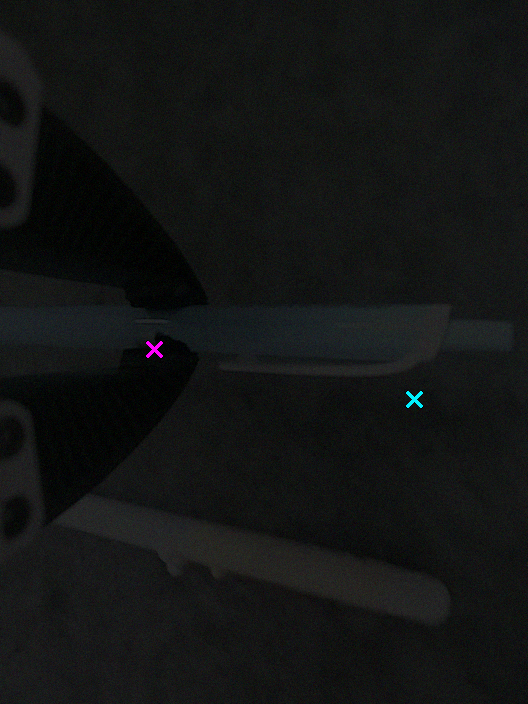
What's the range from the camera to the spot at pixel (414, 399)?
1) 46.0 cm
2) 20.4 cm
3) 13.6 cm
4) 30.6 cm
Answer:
3
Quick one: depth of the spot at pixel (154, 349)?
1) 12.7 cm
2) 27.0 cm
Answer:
1
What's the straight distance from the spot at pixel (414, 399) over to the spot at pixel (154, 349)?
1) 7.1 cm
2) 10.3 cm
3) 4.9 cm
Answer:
1
